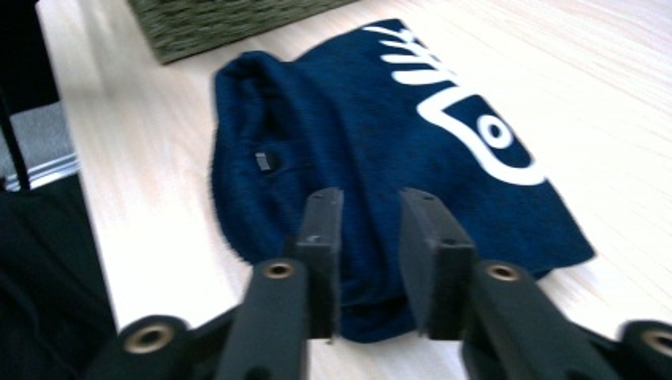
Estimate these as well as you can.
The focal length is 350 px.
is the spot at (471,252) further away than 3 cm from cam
Yes
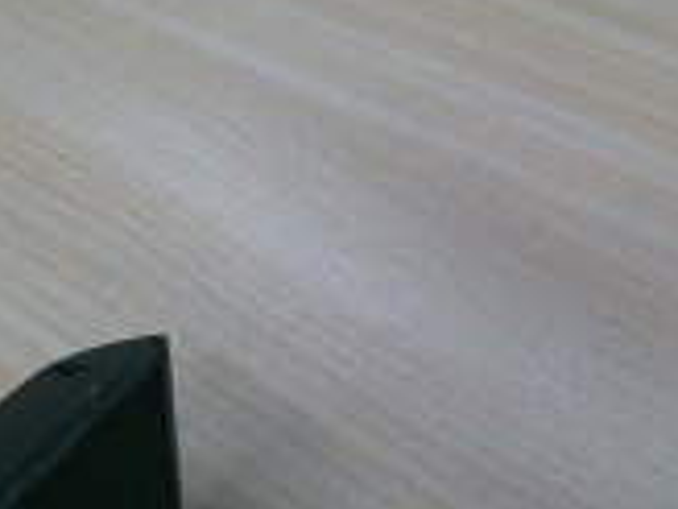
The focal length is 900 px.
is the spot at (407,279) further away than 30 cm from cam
No
